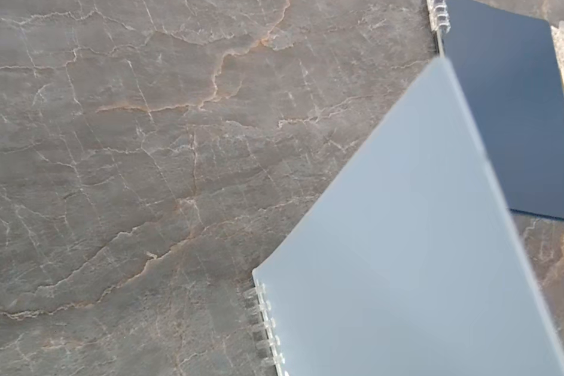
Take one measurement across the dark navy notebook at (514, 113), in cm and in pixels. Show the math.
Real size ≈ 21.0 cm
Opposite edges: (489, 6), (539, 215)
Apparent size = sqrt((539 - 489)^2 + (215 - 6)^2) = 215 px
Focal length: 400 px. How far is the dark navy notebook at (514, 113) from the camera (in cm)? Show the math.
Distance from the camera = focal length * real size / apparent size = 400 * 21.0 / 215 = 39.1 cm
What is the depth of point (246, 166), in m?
0.271
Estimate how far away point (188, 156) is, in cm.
25.9
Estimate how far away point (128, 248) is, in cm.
23.0
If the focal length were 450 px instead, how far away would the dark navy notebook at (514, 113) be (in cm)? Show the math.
Distance from the camera = focal length * real size / apparent size = 450 * 21.0 / 215 = 44.0 cm
